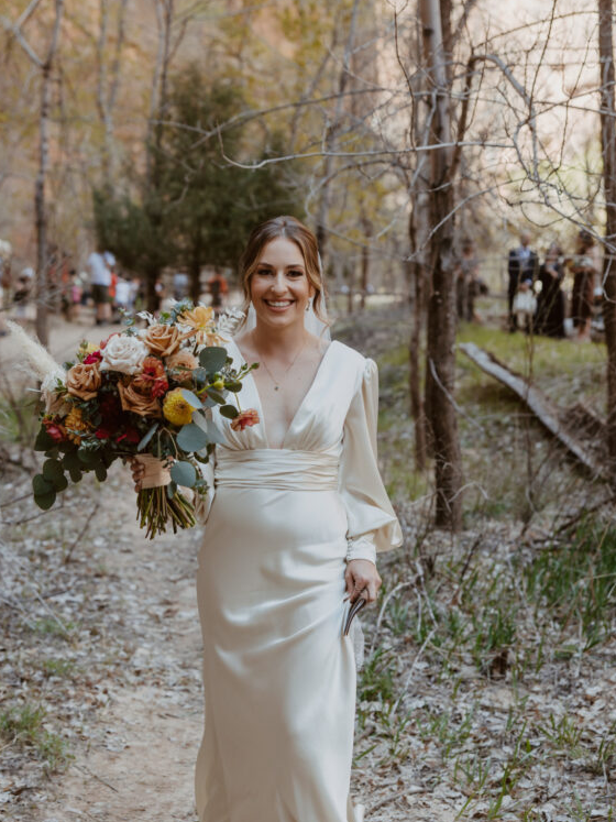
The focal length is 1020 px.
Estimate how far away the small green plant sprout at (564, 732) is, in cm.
499.2
